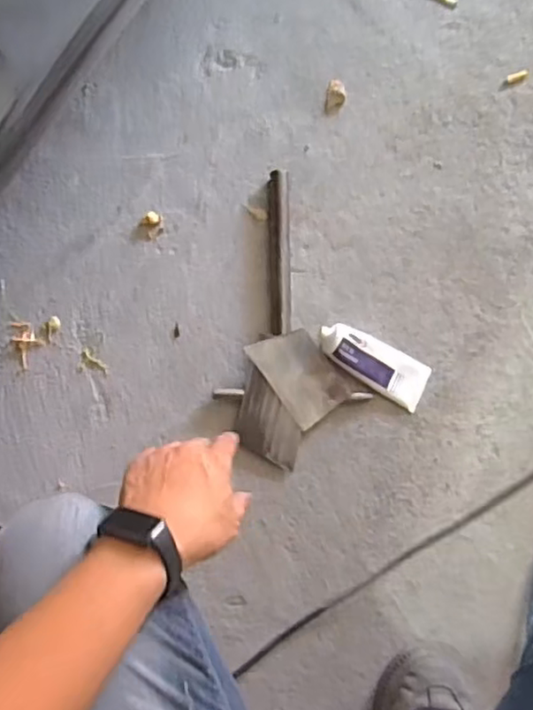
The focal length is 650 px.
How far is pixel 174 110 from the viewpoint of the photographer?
2.634ft

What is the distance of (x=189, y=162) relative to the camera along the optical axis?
2.614ft

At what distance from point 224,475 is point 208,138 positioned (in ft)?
1.58

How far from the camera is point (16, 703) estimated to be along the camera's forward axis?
34.2 centimetres

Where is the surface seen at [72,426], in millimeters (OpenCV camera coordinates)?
(-215, 79, 711)

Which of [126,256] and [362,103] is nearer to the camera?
[126,256]

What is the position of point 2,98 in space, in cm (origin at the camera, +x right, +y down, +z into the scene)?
(-18.5, -17.9, 44.8)

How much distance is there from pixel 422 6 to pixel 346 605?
76.5 cm

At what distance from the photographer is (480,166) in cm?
84.1

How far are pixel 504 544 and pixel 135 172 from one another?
0.62 metres

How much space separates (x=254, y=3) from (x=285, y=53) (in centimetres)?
7.7

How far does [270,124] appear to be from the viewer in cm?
81.9

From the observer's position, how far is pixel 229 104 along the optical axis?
816 millimetres

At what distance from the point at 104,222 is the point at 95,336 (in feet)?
0.45

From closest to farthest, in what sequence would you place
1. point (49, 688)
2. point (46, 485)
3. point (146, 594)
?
point (49, 688)
point (146, 594)
point (46, 485)

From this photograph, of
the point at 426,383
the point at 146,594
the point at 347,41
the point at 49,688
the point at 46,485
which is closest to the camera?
the point at 49,688

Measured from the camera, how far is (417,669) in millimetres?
677

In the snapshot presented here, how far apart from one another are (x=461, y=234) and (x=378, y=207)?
0.357 ft

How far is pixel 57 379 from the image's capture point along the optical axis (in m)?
0.72

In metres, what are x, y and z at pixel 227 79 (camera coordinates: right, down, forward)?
(-0.050, -0.348, 0.822)

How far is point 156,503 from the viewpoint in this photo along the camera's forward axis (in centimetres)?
44.7

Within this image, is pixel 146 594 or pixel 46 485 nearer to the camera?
pixel 146 594
